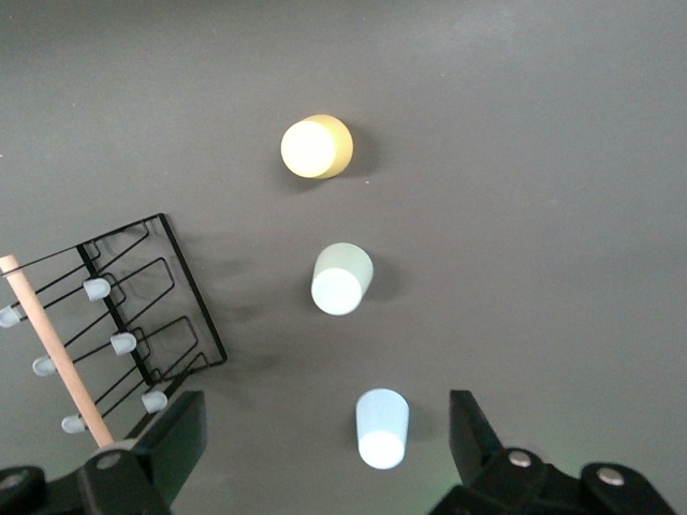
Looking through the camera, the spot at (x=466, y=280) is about 54 cm away.
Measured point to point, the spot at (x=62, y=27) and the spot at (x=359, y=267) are 46 cm apart.
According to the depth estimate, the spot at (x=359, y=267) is 49 cm from the camera.
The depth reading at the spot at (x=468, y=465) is 12 cm.
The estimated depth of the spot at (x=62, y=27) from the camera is 49 cm.
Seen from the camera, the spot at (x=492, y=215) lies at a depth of 52 cm.
